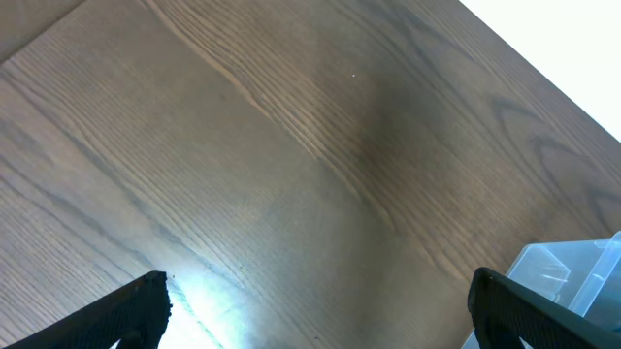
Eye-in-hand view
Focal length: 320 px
Question: Test item: indicate whether the container at (570, 270) is located left or right of the gripper.
Answer: right

Question: would 100 mm of forward travel leave the gripper short of the container at (570, 270)
Answer: yep

